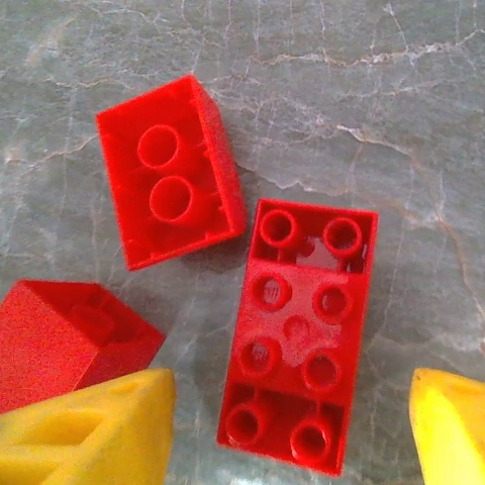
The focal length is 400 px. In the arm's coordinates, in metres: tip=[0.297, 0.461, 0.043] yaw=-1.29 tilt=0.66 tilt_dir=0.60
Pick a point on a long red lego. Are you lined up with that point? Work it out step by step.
Long red lego: at (298, 333)
Going straight down, the gripper lands at: (294, 387)
Offset right in the picture ~ 0.000 m
Offset up in the picture ~ 0.012 m
Picture right, in the arm's axes = (cos(yaw), sin(yaw)) = (cos(-1.29), sin(-1.29)) = (0.277, -0.961)
Picture up, in the arm's axes = (-sin(yaw), cos(yaw)) = (0.961, 0.277)
Move = offset right * picture right + offset up * picture up = 0.000 * (0.277, -0.961) + 0.012 * (0.961, 0.277) = (0.012, 0.003) m
Goal = tip + move = (0.297, 0.461) + (0.012, 0.003) = (0.309, 0.464) m
Distance to move = sqrt(0.012**2 + 0.003**2) = 0.012 m
Lined up (within 0.02 m)? 0.012 < 0.02, so yes
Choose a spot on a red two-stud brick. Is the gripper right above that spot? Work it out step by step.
Red two-stud brick: at (58, 337)
Going straight down, the gripper lands at: (294, 387)
Offset right in the picture ~ -0.056 m
Offset up in the picture ~ 0.011 m
Picture right, in the arm's axes = (cos(yaw), sin(yaw)) = (cos(-1.29), sin(-1.29)) = (0.277, -0.961)
Picture up, in the arm's axes = (-sin(yaw), cos(yaw)) = (0.961, 0.277)
Move = offset right * picture right + offset up * picture up = -0.056 * (0.277, -0.961) + 0.011 * (0.961, 0.277) = (-0.005, 0.057) m
Goal = tip + move = (0.297, 0.461) + (-0.005, 0.057) = (0.292, 0.518) m
Distance to move = sqrt((-0.005)**2 + 0.057**2) = 0.057 m
Lined up (within 0.02 m)? 0.057 >= 0.02, so no
